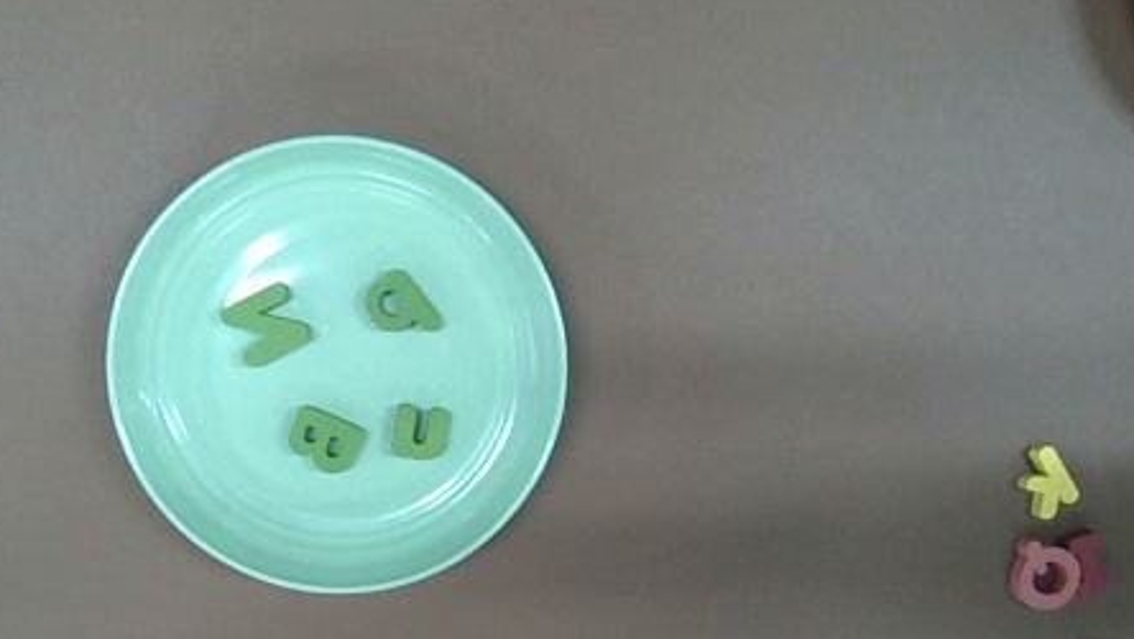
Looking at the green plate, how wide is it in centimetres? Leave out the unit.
19.8
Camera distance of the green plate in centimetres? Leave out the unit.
45.0
